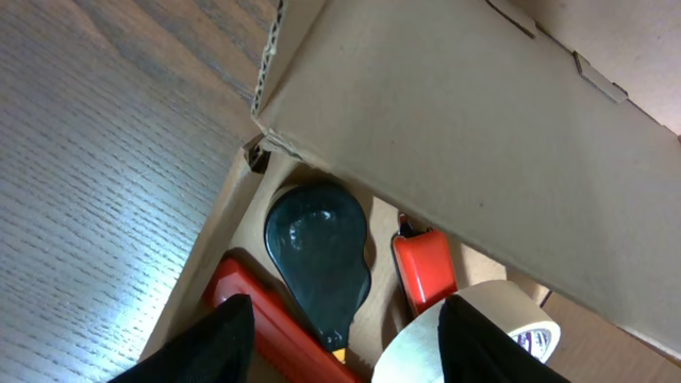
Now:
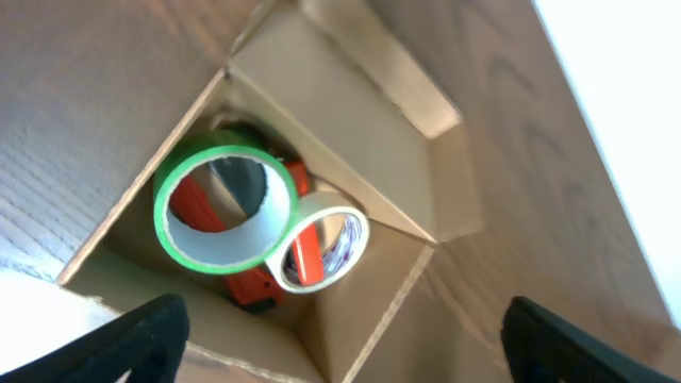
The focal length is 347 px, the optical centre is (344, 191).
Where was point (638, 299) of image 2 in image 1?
out of view
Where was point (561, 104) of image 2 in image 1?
out of view
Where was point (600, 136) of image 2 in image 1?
out of view
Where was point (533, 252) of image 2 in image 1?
out of view
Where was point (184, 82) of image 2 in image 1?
[163, 109]
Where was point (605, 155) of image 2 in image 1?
out of view
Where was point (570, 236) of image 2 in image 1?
out of view
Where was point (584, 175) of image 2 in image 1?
out of view
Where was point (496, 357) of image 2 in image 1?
out of view
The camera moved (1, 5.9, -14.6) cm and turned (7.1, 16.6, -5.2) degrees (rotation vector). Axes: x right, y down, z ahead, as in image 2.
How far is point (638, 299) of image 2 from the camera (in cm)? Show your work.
In image 1: out of view, so can't triangulate
Estimated depth ≈ 80.9 cm
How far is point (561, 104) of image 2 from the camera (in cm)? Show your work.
In image 1: out of view, so can't triangulate
Estimated depth ≈ 54.4 cm
